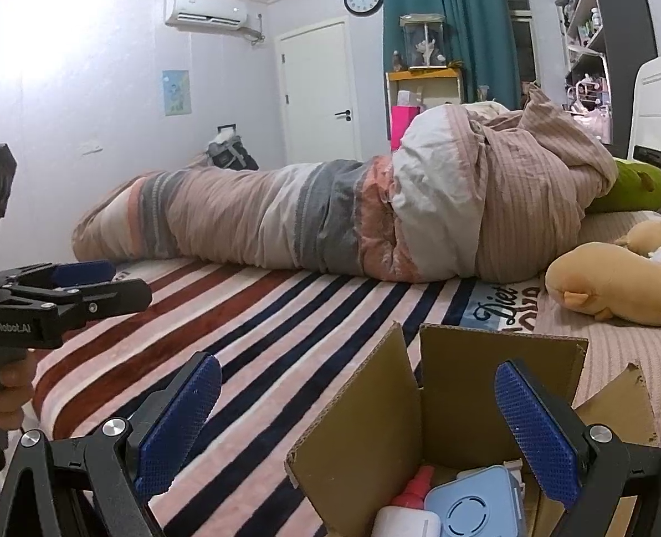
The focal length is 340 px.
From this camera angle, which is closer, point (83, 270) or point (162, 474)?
point (162, 474)

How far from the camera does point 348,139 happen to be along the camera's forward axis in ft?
10.62

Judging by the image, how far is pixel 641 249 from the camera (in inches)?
15.46

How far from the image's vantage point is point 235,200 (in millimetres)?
806

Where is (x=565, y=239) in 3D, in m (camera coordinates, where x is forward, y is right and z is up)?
(0.513, 0.426, 0.052)

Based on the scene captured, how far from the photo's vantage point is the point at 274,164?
3498mm

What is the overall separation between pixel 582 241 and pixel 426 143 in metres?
0.35

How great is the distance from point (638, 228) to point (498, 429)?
49.1 cm

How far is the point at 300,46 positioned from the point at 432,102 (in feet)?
5.25

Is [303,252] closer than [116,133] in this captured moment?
Yes

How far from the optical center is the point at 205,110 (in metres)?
2.69

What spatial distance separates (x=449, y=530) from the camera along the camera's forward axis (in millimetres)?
194

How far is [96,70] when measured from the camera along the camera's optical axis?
5.762 ft

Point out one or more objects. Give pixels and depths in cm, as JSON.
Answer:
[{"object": "white pod", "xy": [402, 530], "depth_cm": 19.7}, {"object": "striped blanket", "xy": [255, 322], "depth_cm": 63.4}, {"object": "red-capped bottle", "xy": [413, 486], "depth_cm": 25.5}, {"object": "blue square case", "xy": [477, 516], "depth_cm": 19.5}, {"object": "cardboard box", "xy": [464, 392], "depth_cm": 24.9}]

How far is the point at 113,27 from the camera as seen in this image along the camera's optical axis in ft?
5.68

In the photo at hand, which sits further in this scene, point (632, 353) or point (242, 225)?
point (242, 225)

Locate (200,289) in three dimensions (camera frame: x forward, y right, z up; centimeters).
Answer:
(77.7, -31.2, -5.1)

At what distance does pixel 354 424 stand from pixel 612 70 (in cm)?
153.5
